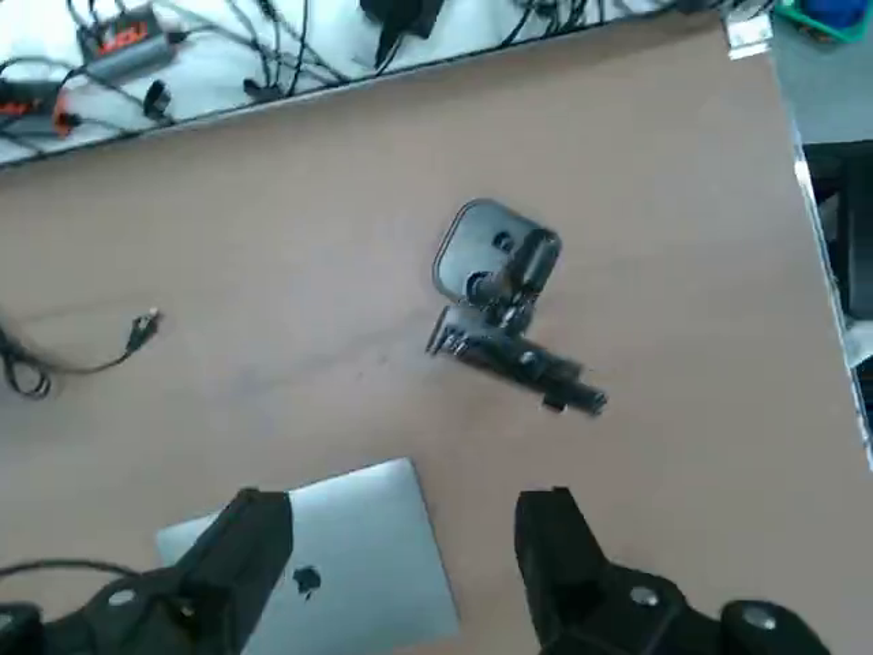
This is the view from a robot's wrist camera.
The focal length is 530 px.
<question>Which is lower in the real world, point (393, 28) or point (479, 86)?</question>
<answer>Point (479, 86) is lower.</answer>
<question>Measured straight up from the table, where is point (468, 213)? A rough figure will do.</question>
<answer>It's 2 cm up.</answer>
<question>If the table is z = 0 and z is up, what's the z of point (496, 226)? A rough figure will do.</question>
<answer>Its height is 2 cm.</answer>
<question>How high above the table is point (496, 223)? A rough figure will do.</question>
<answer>It's 2 cm up.</answer>
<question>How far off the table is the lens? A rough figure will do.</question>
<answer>The camera is at 62 cm.</answer>
